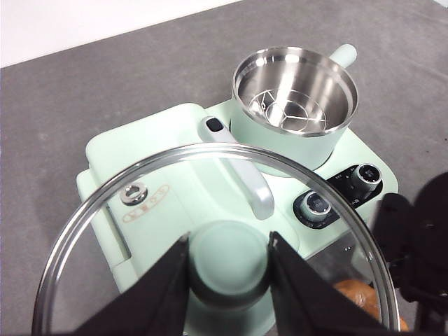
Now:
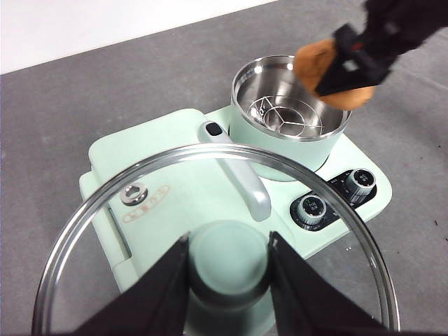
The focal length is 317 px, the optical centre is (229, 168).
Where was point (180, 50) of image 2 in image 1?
[179, 42]
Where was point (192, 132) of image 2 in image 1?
[192, 128]
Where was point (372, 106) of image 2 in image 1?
[377, 99]
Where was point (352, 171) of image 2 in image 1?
[357, 166]
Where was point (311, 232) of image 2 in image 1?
[315, 229]
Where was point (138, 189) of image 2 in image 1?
[138, 189]
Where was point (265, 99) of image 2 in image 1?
[267, 92]
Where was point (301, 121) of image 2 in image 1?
[304, 115]
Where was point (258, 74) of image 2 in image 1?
[260, 67]
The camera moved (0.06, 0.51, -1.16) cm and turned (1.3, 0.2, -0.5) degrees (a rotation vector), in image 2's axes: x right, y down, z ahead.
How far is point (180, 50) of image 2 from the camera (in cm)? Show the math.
Match in image 1: (179, 42)
Lens distortion: small
Without the rotation = (179, 42) rotated by (-1.3, -0.2, 0.5) degrees = (179, 50)
Parallax in x = 179 - 180 = -1 px, too small to triangulate
Depth ~ 67.1 cm
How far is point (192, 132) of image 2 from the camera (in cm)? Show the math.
Match in image 1: (192, 128)
Lens distortion: small
Without the rotation = (192, 128) rotated by (-1.3, -0.2, 0.5) degrees = (191, 135)
Parallax in y = 135 - 132 = 3 px, too small to triangulate
Depth ~ 43.0 cm
